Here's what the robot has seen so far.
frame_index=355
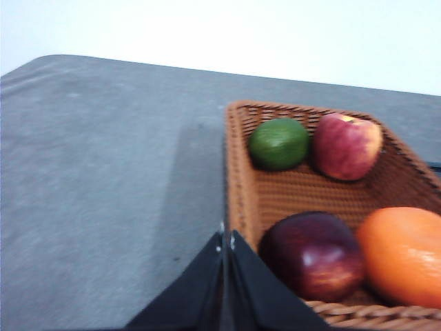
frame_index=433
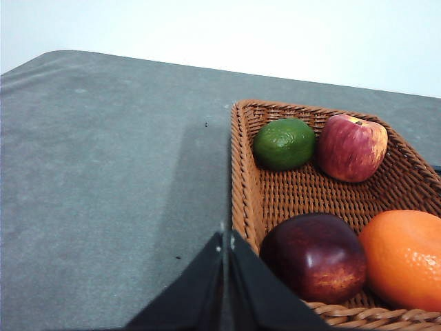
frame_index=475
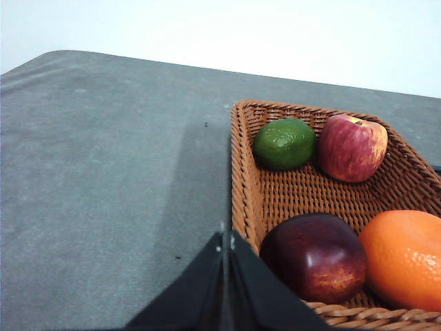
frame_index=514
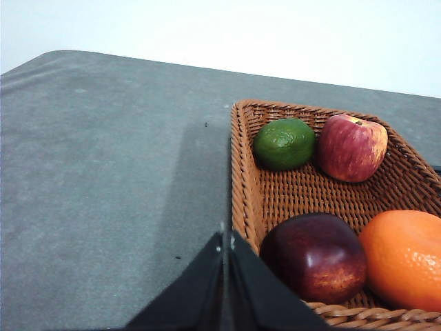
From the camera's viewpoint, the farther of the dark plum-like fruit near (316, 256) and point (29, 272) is point (29, 272).
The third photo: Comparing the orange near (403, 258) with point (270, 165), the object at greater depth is point (270, 165).
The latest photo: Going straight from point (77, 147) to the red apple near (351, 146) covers 31.0 centimetres.
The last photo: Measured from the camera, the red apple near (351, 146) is 32.5 centimetres away.
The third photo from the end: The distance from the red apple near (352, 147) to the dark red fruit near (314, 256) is 17.1 centimetres.
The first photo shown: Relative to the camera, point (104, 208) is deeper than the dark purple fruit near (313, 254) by 10.7 centimetres.
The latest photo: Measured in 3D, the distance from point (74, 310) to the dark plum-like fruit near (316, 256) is 16.3 centimetres.
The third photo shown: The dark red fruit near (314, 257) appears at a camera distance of 19.0 centimetres.
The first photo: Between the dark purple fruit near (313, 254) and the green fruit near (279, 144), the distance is 16.1 centimetres.
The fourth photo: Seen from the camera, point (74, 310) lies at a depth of 21.0 centimetres.
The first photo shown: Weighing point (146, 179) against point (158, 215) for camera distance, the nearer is point (158, 215).
